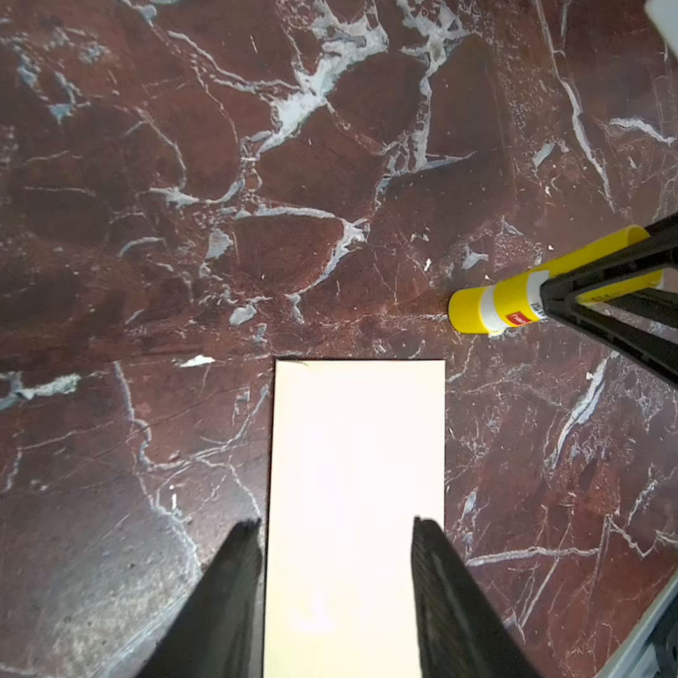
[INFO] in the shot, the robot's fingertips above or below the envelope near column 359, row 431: below
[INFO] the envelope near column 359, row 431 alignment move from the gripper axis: 14mm to the right / 71mm down
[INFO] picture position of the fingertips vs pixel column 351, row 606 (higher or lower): higher
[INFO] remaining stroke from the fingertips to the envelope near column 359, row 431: 107mm
